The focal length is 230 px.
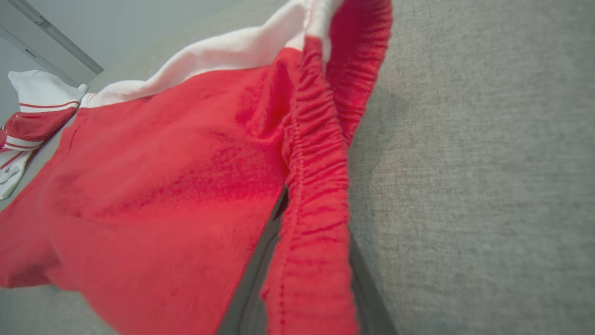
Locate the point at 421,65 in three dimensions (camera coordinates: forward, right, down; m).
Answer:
(0.107, 0.059, -0.048)

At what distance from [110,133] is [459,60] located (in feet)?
0.77

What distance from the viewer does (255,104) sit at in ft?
0.36

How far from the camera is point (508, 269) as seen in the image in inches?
2.47

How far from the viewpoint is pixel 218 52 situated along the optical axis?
125mm

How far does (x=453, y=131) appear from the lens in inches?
3.40

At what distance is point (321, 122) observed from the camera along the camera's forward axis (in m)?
0.08

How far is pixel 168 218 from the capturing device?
11.2 centimetres

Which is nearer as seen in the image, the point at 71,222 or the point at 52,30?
the point at 71,222

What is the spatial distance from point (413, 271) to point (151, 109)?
173 millimetres

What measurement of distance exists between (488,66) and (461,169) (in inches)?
2.00

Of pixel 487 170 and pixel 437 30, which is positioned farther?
pixel 437 30

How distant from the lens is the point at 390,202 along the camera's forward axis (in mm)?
83

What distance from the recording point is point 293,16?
0.318ft

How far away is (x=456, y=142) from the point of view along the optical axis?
0.08 meters

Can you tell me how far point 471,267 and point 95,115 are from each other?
0.970 ft

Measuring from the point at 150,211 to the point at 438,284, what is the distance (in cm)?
12.8

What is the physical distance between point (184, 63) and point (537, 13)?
7.24 inches

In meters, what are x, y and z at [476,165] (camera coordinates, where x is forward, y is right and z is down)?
(0.078, 0.062, -0.001)

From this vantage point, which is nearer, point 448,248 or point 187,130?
point 448,248

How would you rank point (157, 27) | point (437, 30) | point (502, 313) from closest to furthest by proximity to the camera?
point (502, 313), point (437, 30), point (157, 27)

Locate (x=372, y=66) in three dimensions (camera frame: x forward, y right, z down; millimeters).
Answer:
(91, 30, -40)

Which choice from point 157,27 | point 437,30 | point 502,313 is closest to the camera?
point 502,313
